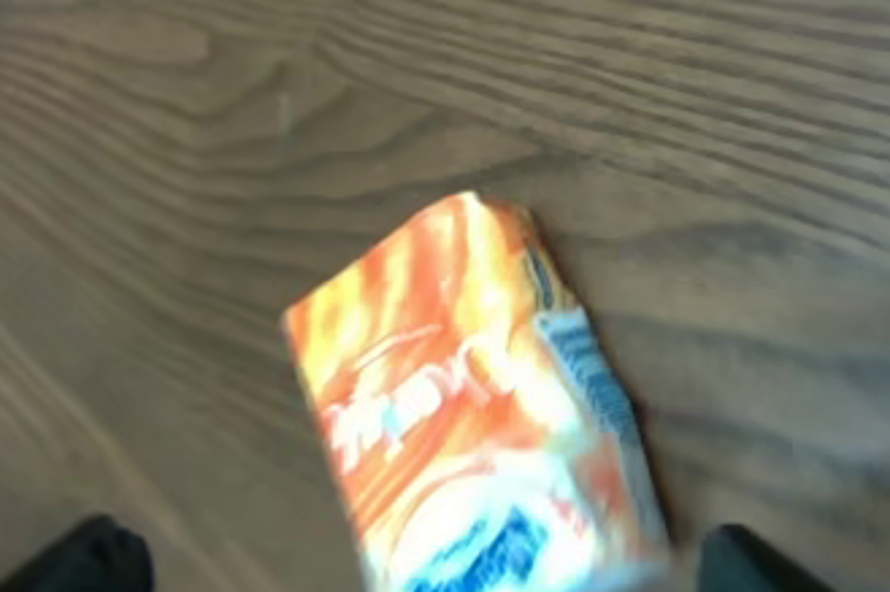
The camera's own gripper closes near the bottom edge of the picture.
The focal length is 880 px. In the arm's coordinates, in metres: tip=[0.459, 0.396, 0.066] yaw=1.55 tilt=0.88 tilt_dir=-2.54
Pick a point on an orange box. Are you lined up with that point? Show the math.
Orange box: pixel (474, 409)
Spot straight below the gripper: (633, 536)
Error right in the image ≈ -0.026 m
Error up in the image ≈ 0.020 m
Image right, in the arm's axes = (cos(yaw), sin(yaw)) = (cos(1.55), sin(1.55)) = (0.021, 1.000)
Image up, in the arm's axes = (-sin(yaw), cos(yaw)) = (-1.000, 0.021)
Move = error right × image right + error up × image up = -0.026 × (0.021, 1.000) + 0.020 × (-1.000, 0.021) = (-0.021, -0.026) m
New position = tip + move = (0.459, 0.396) + (-0.021, -0.026) = (0.438, 0.370) m
Length of the move = √((-0.021)² + (-0.026)²) = 0.033 m
Lined up (within 0.02 m)? 0.033 ≥ 0.02, so no
